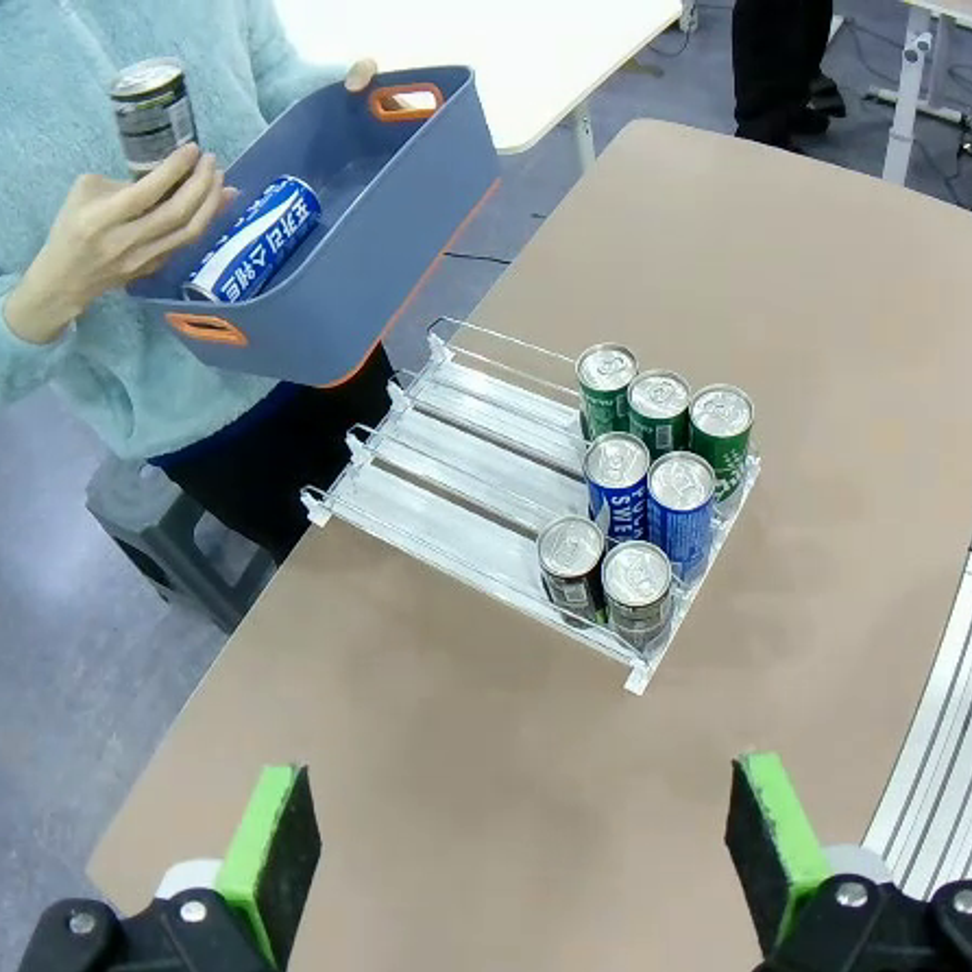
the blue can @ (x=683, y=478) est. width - 0.05 m.
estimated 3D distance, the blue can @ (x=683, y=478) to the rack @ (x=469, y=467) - 0.27 m.
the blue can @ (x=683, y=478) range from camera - 0.58 m.
